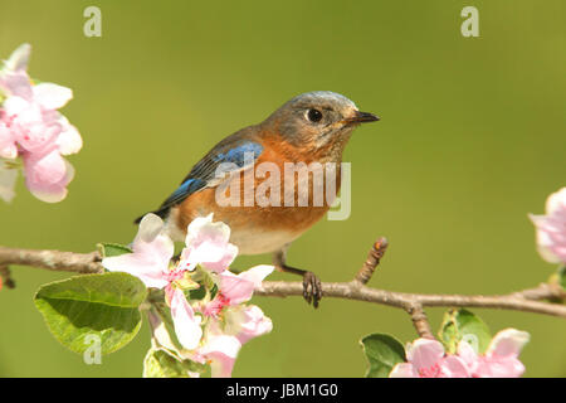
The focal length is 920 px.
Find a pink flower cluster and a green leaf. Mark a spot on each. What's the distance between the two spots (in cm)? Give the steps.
Pink flower cluster: at (206, 314), depth ≈ 35.7 cm
Green leaf: at (93, 310), depth ≈ 34.9 cm
Difference across the image ≈ 4.2 cm
Depth difference = 35.7 − 34.9 = 0.8 cm
Total distance = √(difference across the image² + depth difference²) = √(4.2² + 0.8²) = 4.3 cm
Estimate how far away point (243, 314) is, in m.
0.36
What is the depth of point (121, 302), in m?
0.35
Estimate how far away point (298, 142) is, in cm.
50.7
